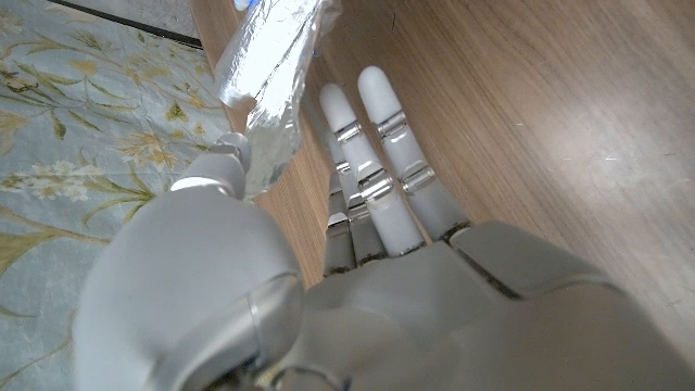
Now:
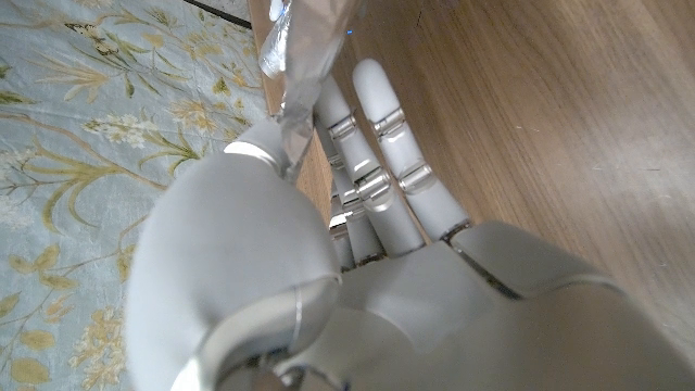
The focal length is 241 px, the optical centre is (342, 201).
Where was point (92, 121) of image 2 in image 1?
[11, 176]
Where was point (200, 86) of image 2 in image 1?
[150, 115]
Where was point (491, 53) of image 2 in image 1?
[479, 50]
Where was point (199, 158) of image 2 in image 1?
[155, 199]
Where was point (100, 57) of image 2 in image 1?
[13, 94]
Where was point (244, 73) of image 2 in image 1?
[201, 93]
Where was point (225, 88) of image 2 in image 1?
[180, 113]
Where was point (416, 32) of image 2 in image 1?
[393, 34]
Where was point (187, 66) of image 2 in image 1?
[131, 94]
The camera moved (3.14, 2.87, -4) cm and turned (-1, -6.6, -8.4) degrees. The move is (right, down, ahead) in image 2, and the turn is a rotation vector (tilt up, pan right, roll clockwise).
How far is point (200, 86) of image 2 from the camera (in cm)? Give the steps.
In image 1: (150, 115)
Lens distortion: small, but non-square pixels can throw off triangulation
Depth ≈ 61.0 cm
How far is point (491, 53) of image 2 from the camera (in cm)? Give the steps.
In image 1: (479, 50)
Lens distortion: small, but non-square pixels can throw off triangulation
Depth ≈ 30.5 cm
